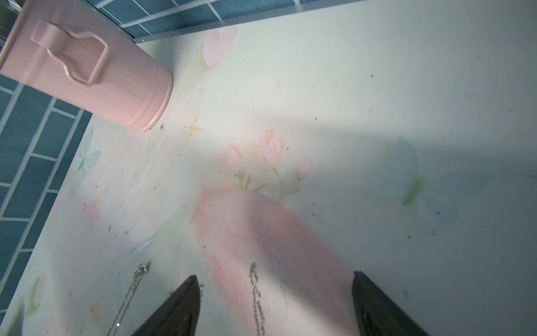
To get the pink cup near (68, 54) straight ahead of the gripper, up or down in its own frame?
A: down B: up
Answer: B: up
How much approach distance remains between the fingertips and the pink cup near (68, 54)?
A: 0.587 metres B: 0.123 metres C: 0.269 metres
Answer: B: 0.123 metres
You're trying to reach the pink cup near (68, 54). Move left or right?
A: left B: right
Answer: A: left
